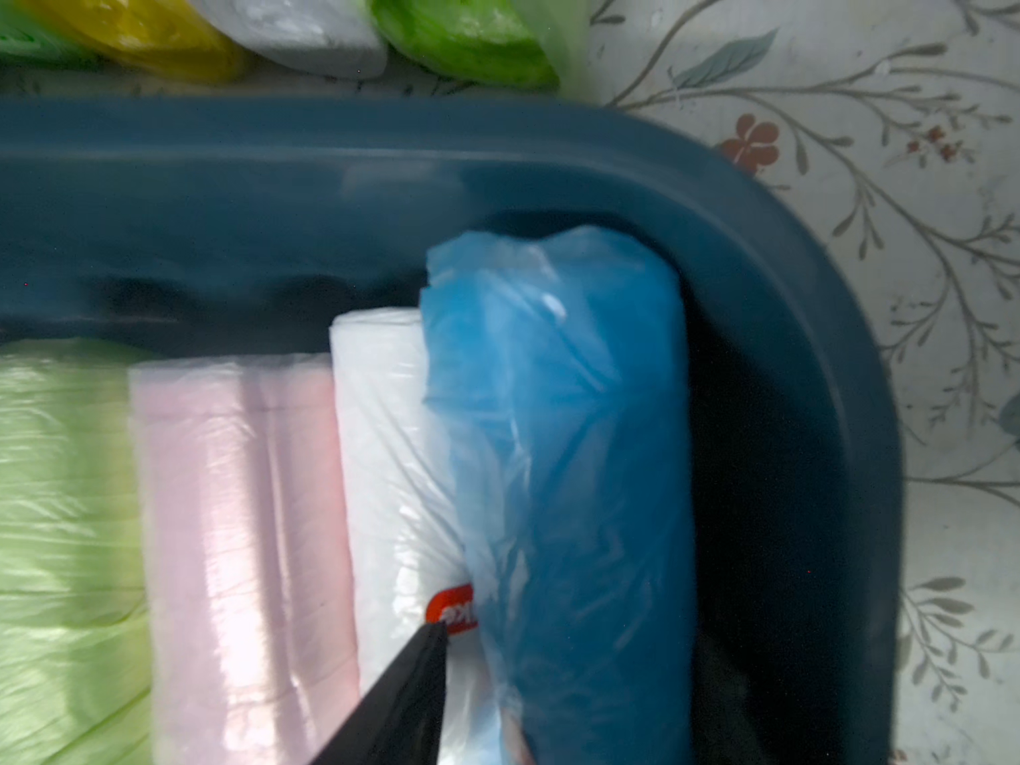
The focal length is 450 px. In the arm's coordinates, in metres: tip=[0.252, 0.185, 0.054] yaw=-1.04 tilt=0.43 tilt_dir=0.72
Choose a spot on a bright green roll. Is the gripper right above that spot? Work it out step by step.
Bright green roll: pixel (49, 637)
Spot straight below the gripper: (587, 562)
Offset right in the picture: about -0.115 m
Offset up in the picture: about 0.000 m
Picture right, in the arm's axes = (cos(yaw), sin(yaw)) = (cos(-1.04), sin(-1.04)) = (0.506, -0.862)
Picture up, in the arm's axes = (-sin(yaw), cos(yaw)) = (0.862, 0.506)
Move = offset right * picture right + offset up * picture up = -0.115 * (0.506, -0.862) + 0.000 * (0.862, 0.506) = (-0.058, 0.099) m
Goal = tip + move = (0.252, 0.185) + (-0.058, 0.099) = (0.194, 0.284) m
Distance to move = sqrt((-0.058)^2 + 0.099^2) = 0.115 m
Lined up (within 0.02 m)? 0.115 >= 0.02, so no
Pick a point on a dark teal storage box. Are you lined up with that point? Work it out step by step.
Dark teal storage box: pixel (174, 227)
Spot straight below the gripper: (587, 562)
Offset right in the picture: about -0.080 m
Offset up in the picture: about 0.082 m
Picture right, in the arm's axes = (cos(yaw), sin(yaw)) = (cos(-1.04), sin(-1.04)) = (0.506, -0.862)
Picture up, in the arm's axes = (-sin(yaw), cos(yaw)) = (0.862, 0.506)
Move = offset right * picture right + offset up * picture up = -0.080 * (0.506, -0.862) + 0.082 * (0.862, 0.506) = (0.030, 0.110) m
Goal = tip + move = (0.252, 0.185) + (0.030, 0.110) = (0.282, 0.295) m
Distance to move = sqrt(0.030^2 + 0.110^2) = 0.114 m
Lined up (within 0.02 m)? 0.114 >= 0.02, so no
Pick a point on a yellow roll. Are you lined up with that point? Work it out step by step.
Yellow roll: pixel (152, 35)
Spot straight below the gripper: (587, 562)
Offset right in the picture: about -0.110 m
Offset up in the picture: about 0.134 m
Picture right, in the arm's axes = (cos(yaw), sin(yaw)) = (cos(-1.04), sin(-1.04)) = (0.506, -0.862)
Picture up, in the arm's axes = (-sin(yaw), cos(yaw)) = (0.862, 0.506)
Move = offset right * picture right + offset up * picture up = -0.110 * (0.506, -0.862) + 0.134 * (0.862, 0.506) = (0.060, 0.163) m
Goal = tip + move = (0.252, 0.185) + (0.060, 0.163) = (0.312, 0.348) m
Distance to move = sqrt(0.060^2 + 0.163^2) = 0.174 m
Lined up (within 0.02 m)? 0.174 >= 0.02, so no
